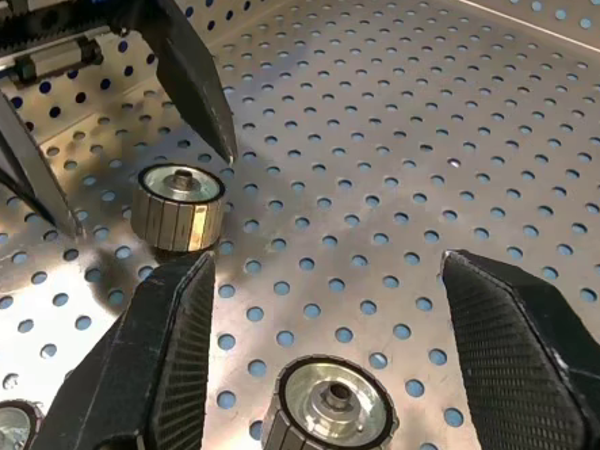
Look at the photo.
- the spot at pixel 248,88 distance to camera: 29.6 cm
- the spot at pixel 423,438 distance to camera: 18.0 cm
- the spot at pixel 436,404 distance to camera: 18.8 cm
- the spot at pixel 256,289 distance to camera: 21.6 cm
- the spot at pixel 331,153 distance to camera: 26.6 cm
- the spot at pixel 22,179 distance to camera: 16.0 cm
